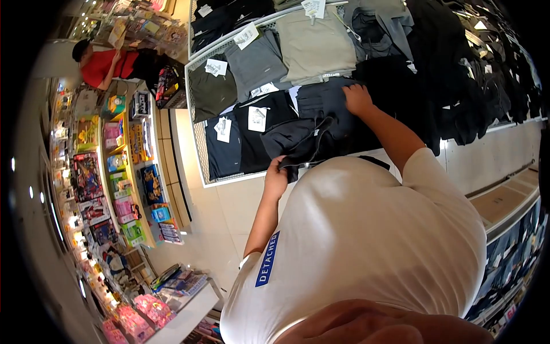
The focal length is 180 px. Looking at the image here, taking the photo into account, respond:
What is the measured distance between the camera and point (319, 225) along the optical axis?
0.293 m

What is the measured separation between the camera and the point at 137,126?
1393 mm

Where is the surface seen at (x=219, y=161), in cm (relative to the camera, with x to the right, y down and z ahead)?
(-34.4, -4.5, 90.0)

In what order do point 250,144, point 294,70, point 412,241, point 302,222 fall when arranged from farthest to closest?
point 250,144 → point 294,70 → point 302,222 → point 412,241

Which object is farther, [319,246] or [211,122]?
[211,122]

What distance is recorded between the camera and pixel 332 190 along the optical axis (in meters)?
0.350

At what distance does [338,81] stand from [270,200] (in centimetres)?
52.1

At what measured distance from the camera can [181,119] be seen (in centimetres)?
175.6

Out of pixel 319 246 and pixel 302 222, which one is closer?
pixel 319 246

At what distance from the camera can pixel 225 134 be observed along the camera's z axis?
0.865 metres

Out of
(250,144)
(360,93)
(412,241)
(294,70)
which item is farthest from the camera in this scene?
(250,144)

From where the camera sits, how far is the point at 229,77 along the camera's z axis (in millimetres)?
798

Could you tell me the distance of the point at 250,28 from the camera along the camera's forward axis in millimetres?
549

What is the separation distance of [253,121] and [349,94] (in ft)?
1.405

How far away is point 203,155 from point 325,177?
0.708 meters

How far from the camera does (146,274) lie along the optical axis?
8.125 feet

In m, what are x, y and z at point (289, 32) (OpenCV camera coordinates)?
(0.027, -0.579, 0.584)

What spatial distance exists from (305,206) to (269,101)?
1.669 ft

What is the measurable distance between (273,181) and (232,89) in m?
0.586

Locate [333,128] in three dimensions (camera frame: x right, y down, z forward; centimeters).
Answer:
(19.6, -16.0, 66.4)

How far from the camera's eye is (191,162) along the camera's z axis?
1809 mm

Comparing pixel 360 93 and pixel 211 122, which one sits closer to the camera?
pixel 360 93

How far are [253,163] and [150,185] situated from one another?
4.840 ft
